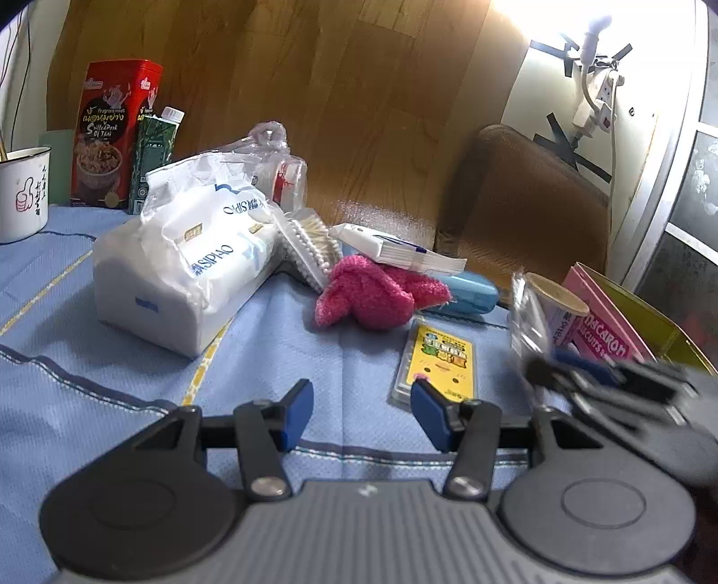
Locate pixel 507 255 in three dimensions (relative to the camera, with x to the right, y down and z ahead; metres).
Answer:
(0.232, -0.087, 0.515)

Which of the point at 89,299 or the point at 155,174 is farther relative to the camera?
the point at 89,299

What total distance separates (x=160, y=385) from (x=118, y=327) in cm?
5.7

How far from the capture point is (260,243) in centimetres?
22.9

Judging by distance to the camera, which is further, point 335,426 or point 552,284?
point 552,284

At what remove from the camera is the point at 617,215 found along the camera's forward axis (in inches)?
22.64

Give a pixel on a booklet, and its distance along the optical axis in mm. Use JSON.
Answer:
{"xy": [404, 249], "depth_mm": 230}

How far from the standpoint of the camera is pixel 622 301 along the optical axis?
1.401 ft

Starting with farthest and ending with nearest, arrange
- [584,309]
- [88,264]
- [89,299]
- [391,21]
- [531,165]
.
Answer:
[531,165] > [391,21] > [584,309] > [88,264] > [89,299]

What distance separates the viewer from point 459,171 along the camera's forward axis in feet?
1.571

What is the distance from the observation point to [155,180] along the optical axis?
13.3 cm

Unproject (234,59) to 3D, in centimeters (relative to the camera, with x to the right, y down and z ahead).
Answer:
(-18.4, -34.4, 34.1)

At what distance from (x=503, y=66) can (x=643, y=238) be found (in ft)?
1.656

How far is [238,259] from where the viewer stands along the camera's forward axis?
196 mm

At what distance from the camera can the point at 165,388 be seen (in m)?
0.143

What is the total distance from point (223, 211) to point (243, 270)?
0.178 ft

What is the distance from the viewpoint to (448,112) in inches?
16.98

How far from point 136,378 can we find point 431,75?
0.502 metres
